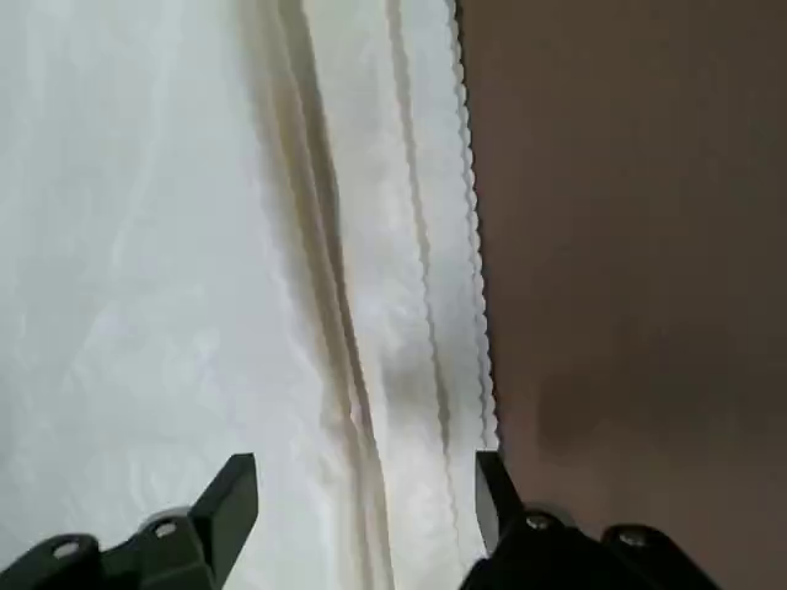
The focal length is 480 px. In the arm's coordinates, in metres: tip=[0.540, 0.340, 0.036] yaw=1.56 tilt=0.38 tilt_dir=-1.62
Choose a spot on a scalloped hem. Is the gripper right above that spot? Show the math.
Scalloped hem: at (474, 246)
Spot straight below the gripper: (402, 430)
Error right in the image ≈ 0.027 m
Error up in the image ≈ 0.070 m
Image right, in the arm's axes = (cos(yaw), sin(yaw)) = (cos(1.56), sin(1.56)) = (0.011, 1.000)
Image up, in the arm's axes = (-sin(yaw), cos(yaw)) = (-1.000, 0.011)
Move = error right · image right + error up · image up = 0.027 · (0.011, 1.000) + 0.070 · (-1.000, 0.011) = (-0.070, 0.028) m
New position = tip + move = (0.540, 0.340) + (-0.070, 0.028) = (0.470, 0.368) m
Length of the move = √((-0.070)² + 0.028²) = 0.075 m
Lined up (within 0.02 m)? 0.075 ≥ 0.02, so no
